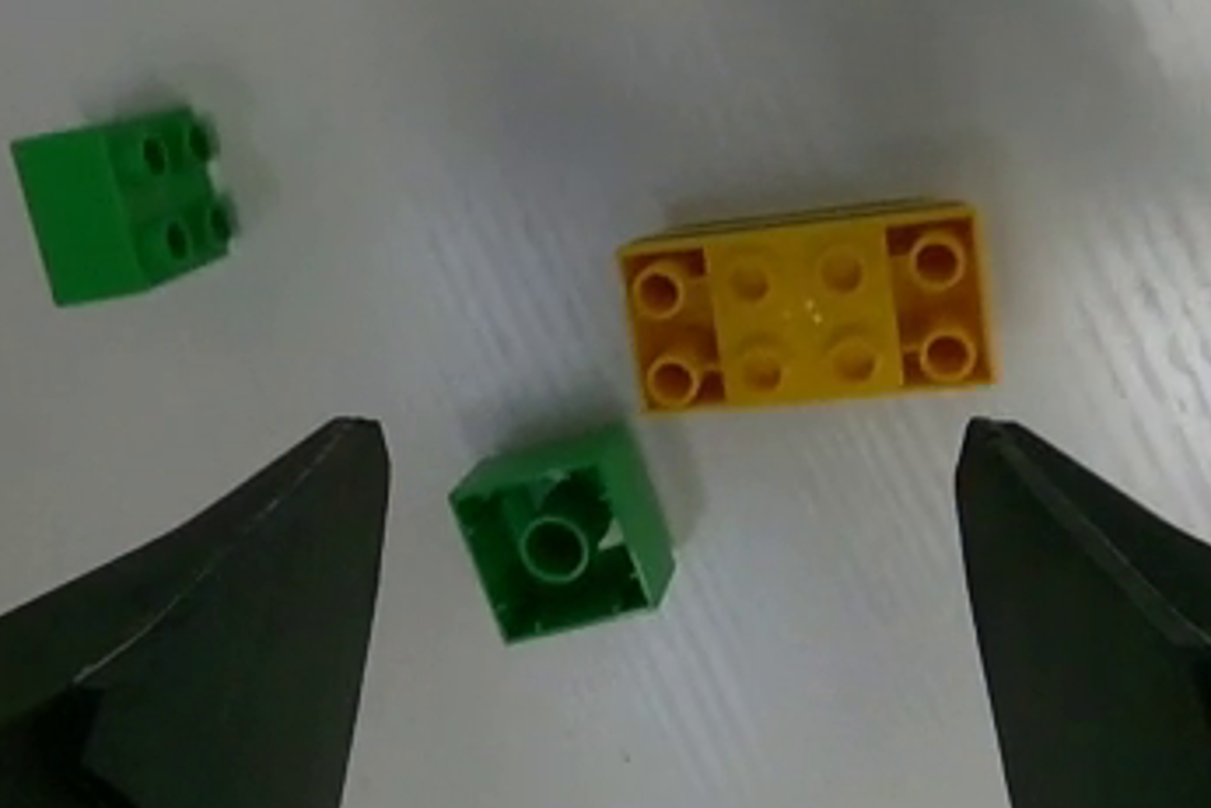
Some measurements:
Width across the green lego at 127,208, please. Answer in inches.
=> Around 1.3 in.
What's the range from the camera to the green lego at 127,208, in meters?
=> Around 0.246 m.
